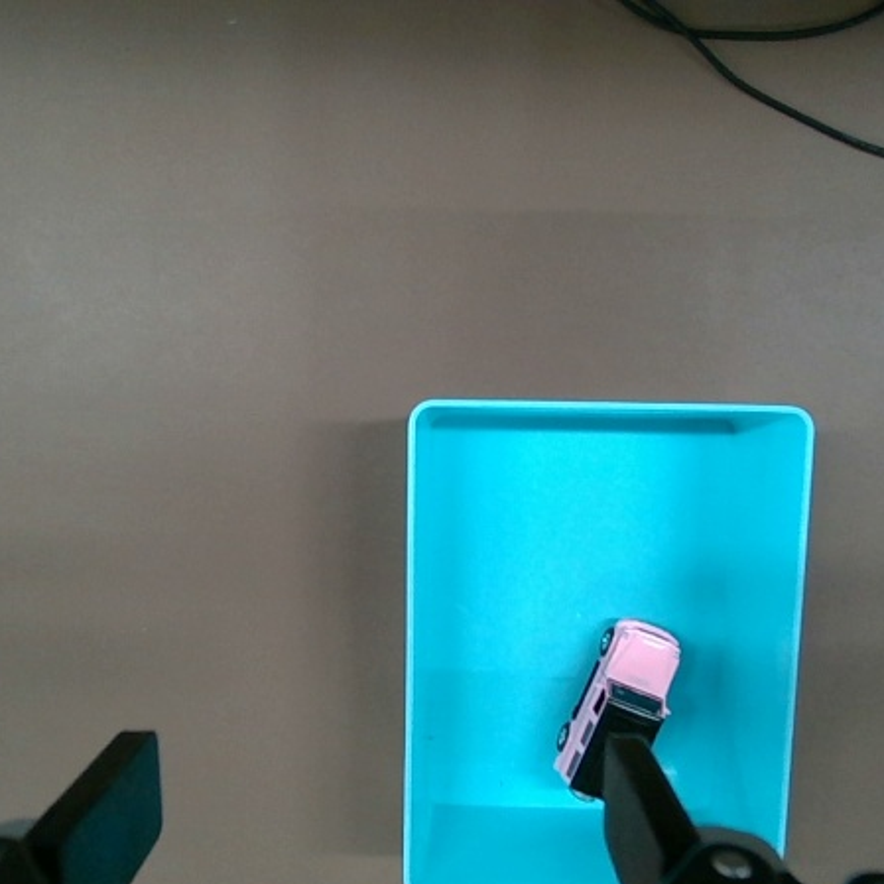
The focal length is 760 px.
How far past the fingertips, in the pointing direction, is the turquoise bin at (564, 520)? Round it.
16 in.
left or right of the jaws: the turquoise bin at (564, 520)
Right.
